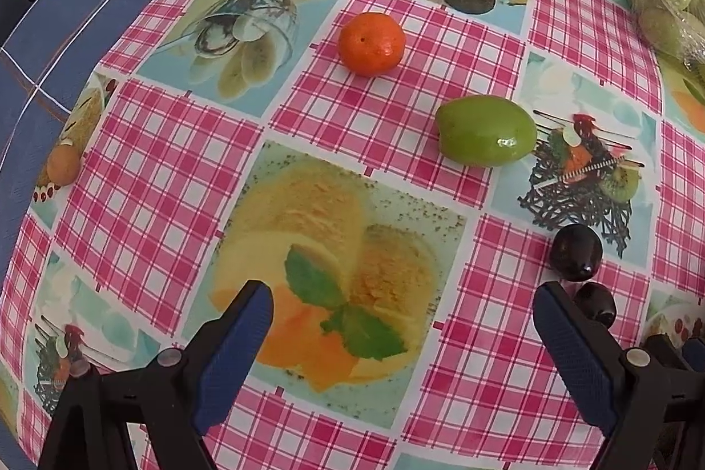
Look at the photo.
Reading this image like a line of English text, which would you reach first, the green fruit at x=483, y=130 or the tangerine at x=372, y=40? the tangerine
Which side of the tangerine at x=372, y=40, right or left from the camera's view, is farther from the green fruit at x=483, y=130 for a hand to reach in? left
